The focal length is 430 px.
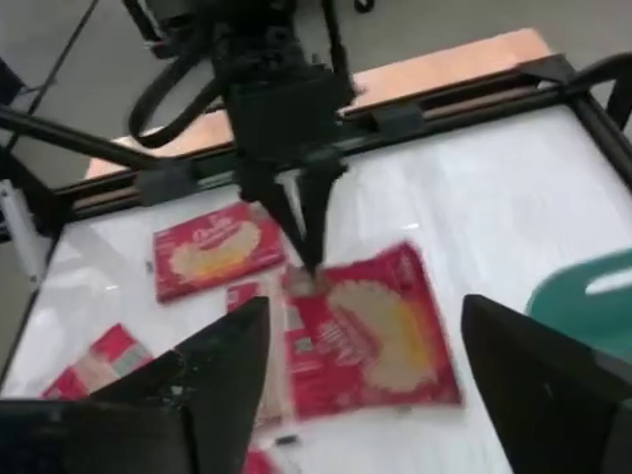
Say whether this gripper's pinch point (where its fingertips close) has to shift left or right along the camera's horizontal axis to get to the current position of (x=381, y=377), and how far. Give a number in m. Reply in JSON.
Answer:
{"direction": "right", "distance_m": 0.045}

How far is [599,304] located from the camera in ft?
0.988

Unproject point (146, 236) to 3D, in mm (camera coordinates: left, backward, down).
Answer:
(224, -567, -1)

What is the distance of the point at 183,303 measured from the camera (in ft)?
1.595

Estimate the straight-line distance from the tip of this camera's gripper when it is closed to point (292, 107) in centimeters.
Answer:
16.1

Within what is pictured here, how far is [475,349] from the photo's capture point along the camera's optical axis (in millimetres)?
96

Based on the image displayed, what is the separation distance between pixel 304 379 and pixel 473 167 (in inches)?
12.10

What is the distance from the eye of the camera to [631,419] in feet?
0.176

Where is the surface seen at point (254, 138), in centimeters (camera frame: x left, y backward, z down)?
(3.5, -24.8, -5.7)

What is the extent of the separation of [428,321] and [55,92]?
3181 millimetres

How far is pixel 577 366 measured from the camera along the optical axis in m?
0.066

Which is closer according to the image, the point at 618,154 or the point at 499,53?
the point at 618,154

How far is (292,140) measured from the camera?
0.253m

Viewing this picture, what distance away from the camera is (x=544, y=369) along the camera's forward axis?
2.79 inches

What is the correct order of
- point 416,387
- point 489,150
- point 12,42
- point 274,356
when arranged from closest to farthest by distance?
point 416,387 < point 274,356 < point 489,150 < point 12,42

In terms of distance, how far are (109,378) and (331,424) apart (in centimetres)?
23.5

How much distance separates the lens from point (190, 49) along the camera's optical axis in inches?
10.08

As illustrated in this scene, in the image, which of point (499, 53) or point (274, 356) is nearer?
point (274, 356)

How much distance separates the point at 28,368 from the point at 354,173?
0.445 meters

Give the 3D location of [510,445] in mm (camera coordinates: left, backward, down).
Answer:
(-39, -83, 42)

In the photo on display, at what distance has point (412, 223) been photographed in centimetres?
47.3

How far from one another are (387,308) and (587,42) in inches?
78.26

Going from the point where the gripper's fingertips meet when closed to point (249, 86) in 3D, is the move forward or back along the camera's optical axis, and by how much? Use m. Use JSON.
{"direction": "forward", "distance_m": 0.130}

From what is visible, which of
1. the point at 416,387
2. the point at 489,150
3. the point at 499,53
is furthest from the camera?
the point at 499,53

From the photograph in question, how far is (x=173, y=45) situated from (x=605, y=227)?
107.11 inches

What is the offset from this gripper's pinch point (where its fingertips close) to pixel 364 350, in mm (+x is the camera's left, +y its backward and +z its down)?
(-32, -279, 85)

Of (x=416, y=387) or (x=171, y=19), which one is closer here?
(x=416, y=387)
